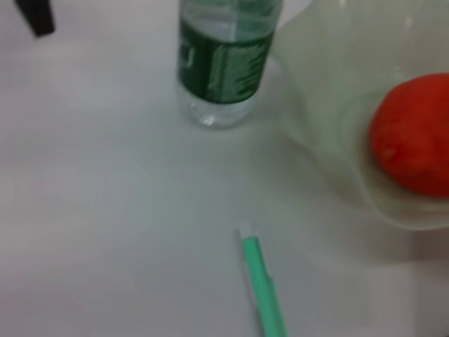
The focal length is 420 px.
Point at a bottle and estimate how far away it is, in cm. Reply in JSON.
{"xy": [225, 34], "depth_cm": 23.4}
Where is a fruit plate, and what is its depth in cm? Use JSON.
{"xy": [344, 52], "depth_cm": 34.4}
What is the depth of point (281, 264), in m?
0.256
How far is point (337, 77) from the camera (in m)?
0.341
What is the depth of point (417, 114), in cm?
26.6
